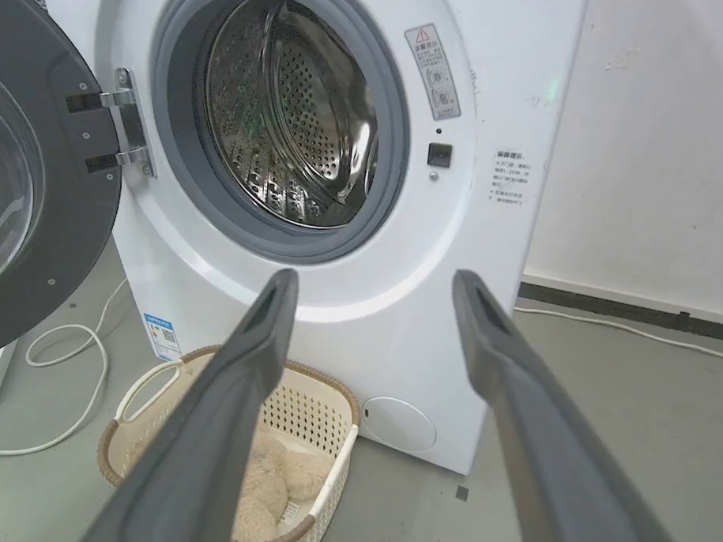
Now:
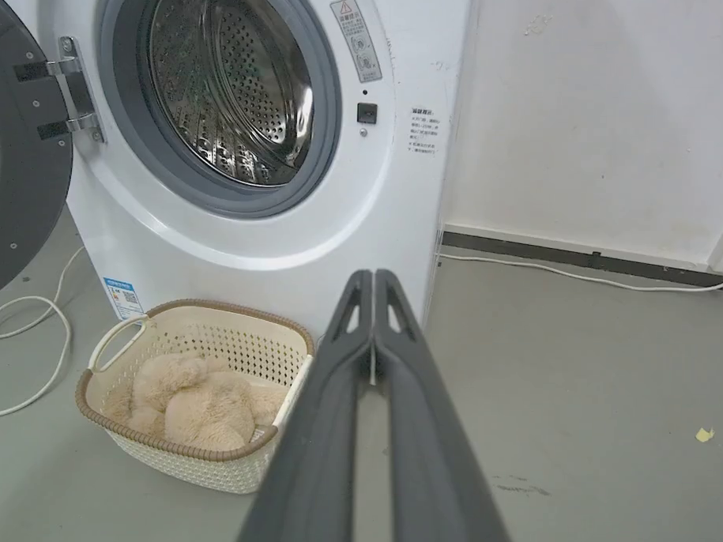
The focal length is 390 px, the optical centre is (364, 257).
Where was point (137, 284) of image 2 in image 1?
[176, 323]
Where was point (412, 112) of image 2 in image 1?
[496, 155]
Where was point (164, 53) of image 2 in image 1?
[221, 87]
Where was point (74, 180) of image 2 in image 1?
[121, 213]
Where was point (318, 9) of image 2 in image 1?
[389, 38]
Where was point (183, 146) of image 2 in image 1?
[233, 182]
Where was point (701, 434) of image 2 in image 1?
out of view
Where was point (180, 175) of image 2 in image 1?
[227, 212]
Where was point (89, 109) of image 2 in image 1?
[141, 142]
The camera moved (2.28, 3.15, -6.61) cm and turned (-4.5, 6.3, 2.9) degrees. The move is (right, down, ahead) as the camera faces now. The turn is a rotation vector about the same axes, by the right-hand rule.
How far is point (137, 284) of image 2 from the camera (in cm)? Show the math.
Match in image 1: (176, 323)
Lens distortion: small
With the camera's turn undone = (176, 323) rotated by (4.5, -6.3, -2.9) degrees = (126, 306)
Parallax in y = 306 - 284 = 22 px
Pixels from centre = 306 - 257 = 49 px
Depth = (focal length × move down - pixels from centre × move ahead) / parallax = (390 × 3.15 - 49 × (-6.61)) / 22 = (1228.5 - (-323.89)) / 22 = 1552.39 / 22 = 70.6 cm
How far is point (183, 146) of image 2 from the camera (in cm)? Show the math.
Match in image 1: (233, 182)
Lens distortion: small
With the camera's turn undone = (233, 182) rotated by (4.5, -6.3, -2.9) degrees = (176, 154)
Parallax in y = 154 - 146 = 8 px, too small to triangulate
Depth by eye ≈ 61.9 cm
